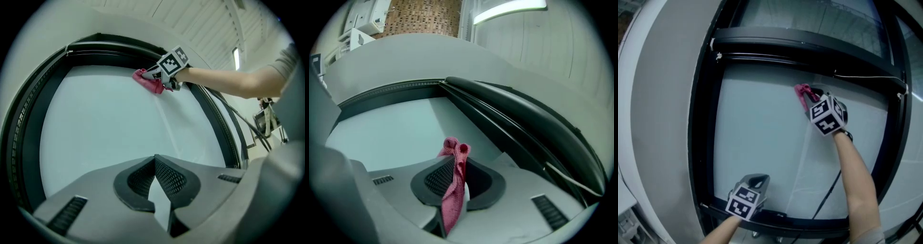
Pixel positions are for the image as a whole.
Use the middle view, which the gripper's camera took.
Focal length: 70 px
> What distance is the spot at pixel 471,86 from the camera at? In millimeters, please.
~199 millimeters
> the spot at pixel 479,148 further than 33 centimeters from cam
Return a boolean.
False
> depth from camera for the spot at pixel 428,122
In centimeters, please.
~19.9 centimeters
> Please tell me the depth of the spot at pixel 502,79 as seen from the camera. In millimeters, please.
~670 millimeters
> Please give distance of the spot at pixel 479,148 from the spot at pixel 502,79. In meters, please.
~0.854 meters
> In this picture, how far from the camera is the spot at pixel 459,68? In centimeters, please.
~42.2 centimeters
